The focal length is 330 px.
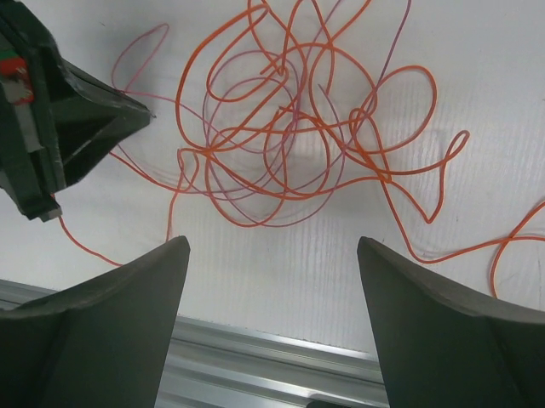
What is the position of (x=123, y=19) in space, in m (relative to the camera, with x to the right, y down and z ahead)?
(-0.115, -0.137, 0.248)

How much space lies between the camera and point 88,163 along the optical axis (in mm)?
207

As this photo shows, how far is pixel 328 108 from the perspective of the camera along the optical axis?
223 millimetres

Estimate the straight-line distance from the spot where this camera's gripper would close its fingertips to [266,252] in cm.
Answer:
10.6

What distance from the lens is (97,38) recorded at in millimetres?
254

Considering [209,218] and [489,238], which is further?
[209,218]

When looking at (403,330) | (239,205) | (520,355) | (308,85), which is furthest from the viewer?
(239,205)

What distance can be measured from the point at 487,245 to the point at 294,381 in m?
0.18

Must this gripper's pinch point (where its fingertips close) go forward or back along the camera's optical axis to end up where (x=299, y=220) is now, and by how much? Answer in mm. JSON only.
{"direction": "forward", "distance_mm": 92}

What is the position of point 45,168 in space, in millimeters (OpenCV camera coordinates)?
(-115, -17, 164)

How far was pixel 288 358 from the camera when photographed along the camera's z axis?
0.27 metres

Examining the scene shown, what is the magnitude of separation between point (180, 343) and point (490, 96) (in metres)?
0.30

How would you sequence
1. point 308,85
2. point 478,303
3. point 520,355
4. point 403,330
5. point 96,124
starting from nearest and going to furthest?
point 520,355 → point 478,303 → point 403,330 → point 96,124 → point 308,85

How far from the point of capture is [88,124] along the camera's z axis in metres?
0.19

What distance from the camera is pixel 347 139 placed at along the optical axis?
0.22 m

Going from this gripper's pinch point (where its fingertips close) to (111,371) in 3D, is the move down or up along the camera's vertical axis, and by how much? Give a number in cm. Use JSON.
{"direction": "down", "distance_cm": 2.5}

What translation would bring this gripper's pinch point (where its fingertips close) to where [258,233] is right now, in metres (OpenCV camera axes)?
(-0.012, 0.005, 0.102)

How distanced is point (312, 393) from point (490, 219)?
0.613 feet

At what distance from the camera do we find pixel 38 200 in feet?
0.56

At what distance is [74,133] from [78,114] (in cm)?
1.3

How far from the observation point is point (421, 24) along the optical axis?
0.20 meters

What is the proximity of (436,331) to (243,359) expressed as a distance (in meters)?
0.23

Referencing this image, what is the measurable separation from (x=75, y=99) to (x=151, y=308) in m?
0.12

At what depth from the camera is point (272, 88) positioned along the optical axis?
0.23 m

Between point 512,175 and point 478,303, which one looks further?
point 512,175

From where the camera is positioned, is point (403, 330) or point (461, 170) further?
point (461, 170)

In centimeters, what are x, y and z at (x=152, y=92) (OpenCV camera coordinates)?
(-9.4, -8.4, 25.1)
